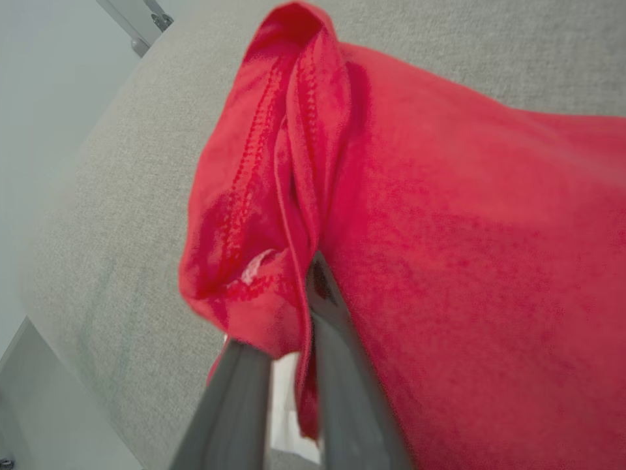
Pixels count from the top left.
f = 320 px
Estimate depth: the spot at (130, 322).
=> About 21.5 cm from the camera.
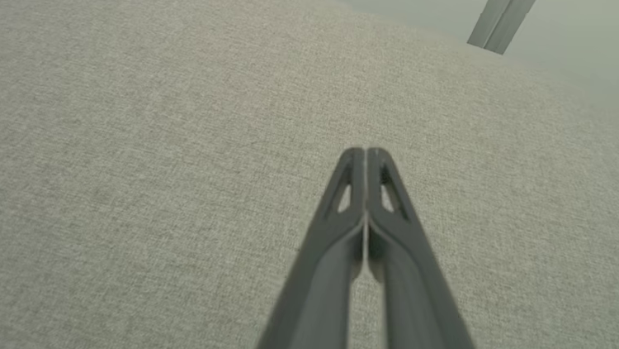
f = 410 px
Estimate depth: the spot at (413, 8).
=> About 69.0 cm from the camera.
